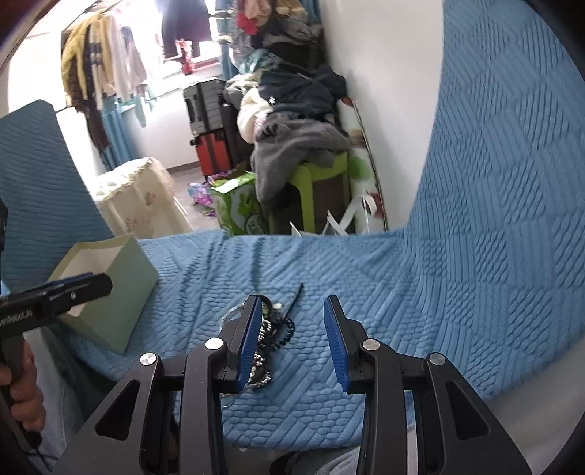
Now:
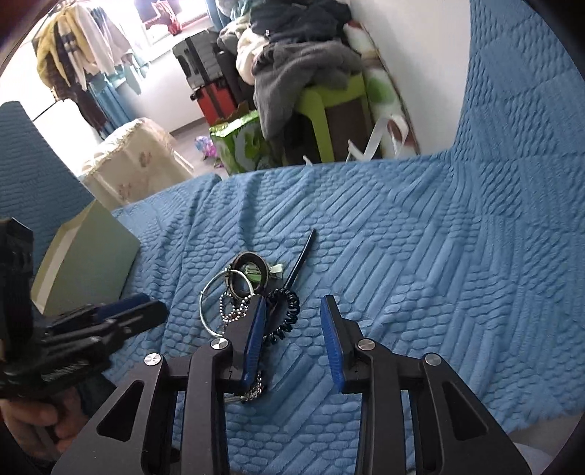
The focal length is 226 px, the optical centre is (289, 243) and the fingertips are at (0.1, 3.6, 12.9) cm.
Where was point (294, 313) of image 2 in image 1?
[288, 334]
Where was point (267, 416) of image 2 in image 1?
[270, 399]
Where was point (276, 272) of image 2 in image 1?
[277, 308]
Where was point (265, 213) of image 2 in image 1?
[267, 269]
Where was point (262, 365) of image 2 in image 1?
[267, 366]
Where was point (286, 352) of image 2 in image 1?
[284, 357]
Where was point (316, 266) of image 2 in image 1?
[302, 306]
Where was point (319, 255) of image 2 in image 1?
[304, 300]
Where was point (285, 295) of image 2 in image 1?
[284, 321]
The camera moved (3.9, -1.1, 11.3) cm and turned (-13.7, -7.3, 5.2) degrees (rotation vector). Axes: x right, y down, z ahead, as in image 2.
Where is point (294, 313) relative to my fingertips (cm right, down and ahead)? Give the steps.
Match in image 1: (288, 334)
Lens distortion: too large to triangulate
Depth by eye ~ 18.1 cm
Right of the camera ~ 0.4 cm
Down from the camera ~ 5.8 cm
From the fingertips = (right, down, depth) - fingertips = (0.4, 5.8, 18.1) - (0.1, 3.6, 12.9) = (0.3, 2.2, 5.2) cm
Is that point where the fingertips would close? no
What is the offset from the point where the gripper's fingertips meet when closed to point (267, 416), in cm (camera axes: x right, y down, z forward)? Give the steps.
Match in image 1: (270, 399)
Lens distortion: large, but it mostly cancels out here
With the camera's turn undone = (270, 399) rotated by (13.7, 7.3, -5.2) degrees = (310, 329)
Shift in y = 329 - 416 = -87 px
Pixels from centre = 329 - 243 = 86 px
Depth = (focal length * move down - pixels from centre * move ahead) / shift = (226 * (-1.1) - 86 * 11.3) / (-87) = (-248.6 - 971.8) / (-87) = -1220.4 / (-87) = 14.0 cm
Right of the camera ~ -1.8 cm
Down from the camera ~ 13.8 cm
From the fingertips = (right, down, depth) - fingertips = (-1.8, 13.8, 14.0) - (0.1, 3.6, 12.9) = (-1.9, 10.2, 1.1) cm
Is that point where the fingertips would close? no
